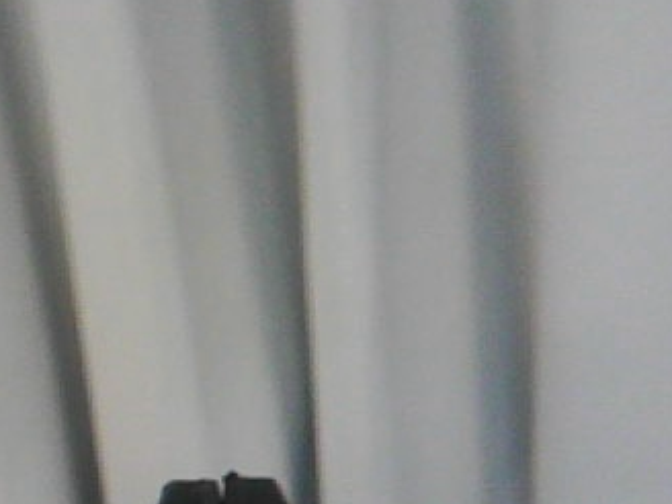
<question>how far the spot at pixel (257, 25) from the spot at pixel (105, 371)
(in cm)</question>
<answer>20.0</answer>
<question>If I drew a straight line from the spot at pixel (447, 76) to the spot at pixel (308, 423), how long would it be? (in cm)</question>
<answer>20.8</answer>
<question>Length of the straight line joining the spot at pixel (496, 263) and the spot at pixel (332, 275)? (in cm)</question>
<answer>8.7</answer>
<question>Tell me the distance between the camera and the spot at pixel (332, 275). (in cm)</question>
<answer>51.0</answer>
